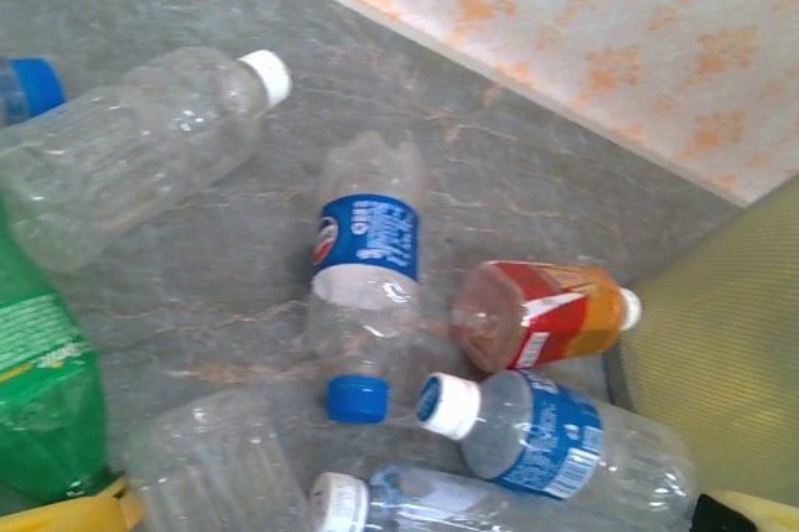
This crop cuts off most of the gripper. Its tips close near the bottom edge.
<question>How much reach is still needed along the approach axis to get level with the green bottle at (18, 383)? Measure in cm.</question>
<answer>9.4 centimetres</answer>
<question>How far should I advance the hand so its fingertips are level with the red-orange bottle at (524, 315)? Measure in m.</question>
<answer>0.210 metres</answer>
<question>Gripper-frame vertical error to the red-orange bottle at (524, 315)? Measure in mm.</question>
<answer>66 millimetres down</answer>
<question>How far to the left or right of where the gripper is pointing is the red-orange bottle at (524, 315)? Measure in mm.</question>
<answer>64 millimetres right</answer>
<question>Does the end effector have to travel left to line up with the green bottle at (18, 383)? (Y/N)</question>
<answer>Y</answer>
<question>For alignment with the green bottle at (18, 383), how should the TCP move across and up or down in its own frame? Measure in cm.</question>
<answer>13.2 centimetres left, 3.5 centimetres down</answer>
